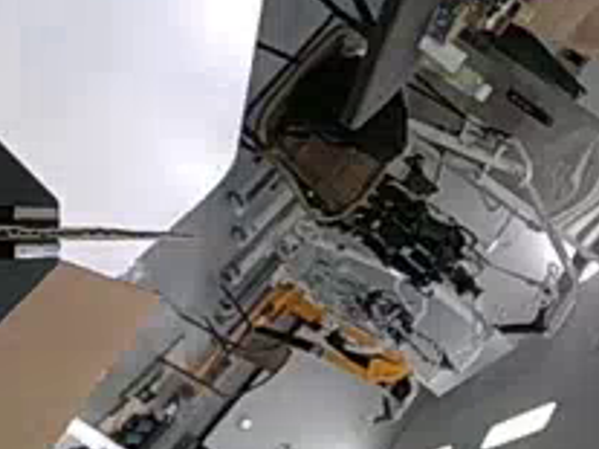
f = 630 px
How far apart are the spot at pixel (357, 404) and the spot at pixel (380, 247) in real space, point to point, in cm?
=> roughly 727.4 cm
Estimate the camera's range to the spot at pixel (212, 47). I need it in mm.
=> Depth: 498 mm.
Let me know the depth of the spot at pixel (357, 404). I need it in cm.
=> I'd say 1009.2 cm.
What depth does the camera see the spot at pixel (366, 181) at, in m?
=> Approximately 2.268 m.
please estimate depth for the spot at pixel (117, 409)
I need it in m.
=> 4.629 m or so.
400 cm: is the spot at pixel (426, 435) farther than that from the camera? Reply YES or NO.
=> YES
